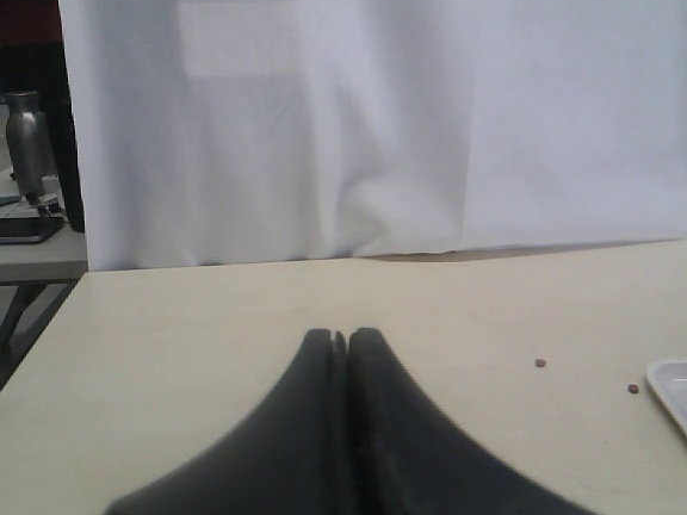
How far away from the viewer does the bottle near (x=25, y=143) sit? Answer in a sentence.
In this image, the depth of the bottle near (x=25, y=143) is roughly 0.967 meters.
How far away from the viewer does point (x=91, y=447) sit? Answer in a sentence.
In this image, the depth of point (x=91, y=447) is roughly 0.422 meters.
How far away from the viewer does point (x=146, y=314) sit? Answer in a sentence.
In this image, the depth of point (x=146, y=314) is roughly 0.591 meters.
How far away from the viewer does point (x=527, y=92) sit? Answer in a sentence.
In this image, the depth of point (x=527, y=92) is roughly 0.622 meters.
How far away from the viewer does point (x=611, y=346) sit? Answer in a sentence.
In this image, the depth of point (x=611, y=346) is roughly 0.516 meters.
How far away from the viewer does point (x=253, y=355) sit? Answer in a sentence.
In this image, the depth of point (x=253, y=355) is roughly 0.518 meters.
